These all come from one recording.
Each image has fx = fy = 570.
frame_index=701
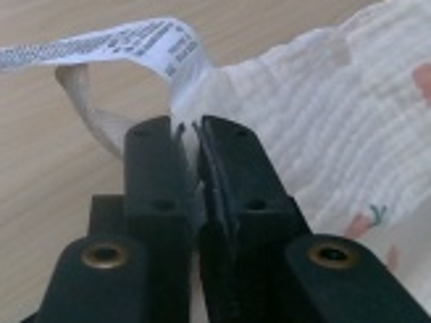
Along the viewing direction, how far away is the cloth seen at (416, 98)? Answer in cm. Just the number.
22.6
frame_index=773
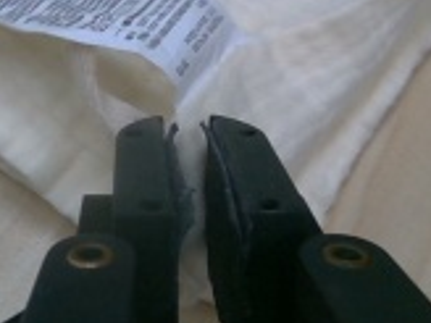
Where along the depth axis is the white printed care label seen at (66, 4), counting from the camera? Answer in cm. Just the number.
11.8
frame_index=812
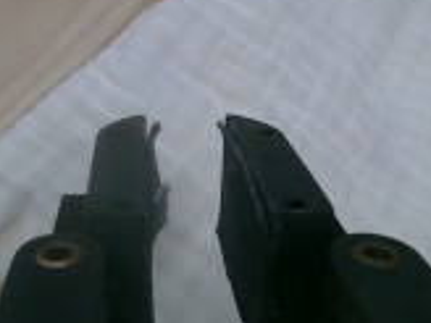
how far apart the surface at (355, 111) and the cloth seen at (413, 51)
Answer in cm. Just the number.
3.7
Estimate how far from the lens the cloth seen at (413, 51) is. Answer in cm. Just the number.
19.6
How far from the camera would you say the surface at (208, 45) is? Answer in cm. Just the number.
17.4
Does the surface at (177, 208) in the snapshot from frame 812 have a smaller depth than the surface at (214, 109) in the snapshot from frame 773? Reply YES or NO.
NO.
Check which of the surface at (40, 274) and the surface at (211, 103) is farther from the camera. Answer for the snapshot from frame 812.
surface at (211, 103)
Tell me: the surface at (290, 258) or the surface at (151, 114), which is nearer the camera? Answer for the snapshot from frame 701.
surface at (290, 258)
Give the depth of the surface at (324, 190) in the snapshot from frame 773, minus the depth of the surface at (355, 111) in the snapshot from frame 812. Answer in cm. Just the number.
-3.7
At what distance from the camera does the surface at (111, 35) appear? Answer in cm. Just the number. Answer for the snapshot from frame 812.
17.2
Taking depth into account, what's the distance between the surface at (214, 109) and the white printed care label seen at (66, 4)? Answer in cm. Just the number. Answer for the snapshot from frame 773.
3.9
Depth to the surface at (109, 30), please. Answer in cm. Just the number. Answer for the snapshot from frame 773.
10.8
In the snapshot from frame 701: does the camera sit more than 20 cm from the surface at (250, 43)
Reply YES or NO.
YES.
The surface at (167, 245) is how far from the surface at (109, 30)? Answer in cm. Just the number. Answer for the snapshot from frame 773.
5.2
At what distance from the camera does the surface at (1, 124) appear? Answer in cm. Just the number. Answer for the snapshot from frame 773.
10.9
